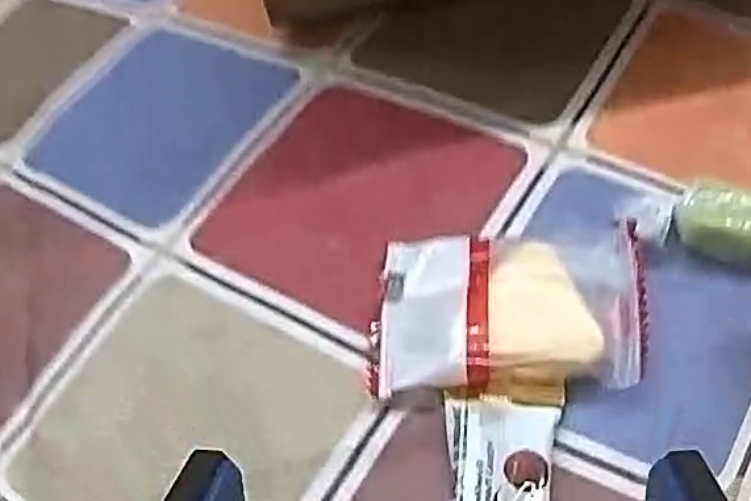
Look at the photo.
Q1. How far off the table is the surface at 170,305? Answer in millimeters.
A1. Approx. 0 mm.

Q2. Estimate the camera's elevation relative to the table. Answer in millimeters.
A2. Approx. 163 mm.

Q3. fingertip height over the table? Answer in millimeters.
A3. Approx. 35 mm.

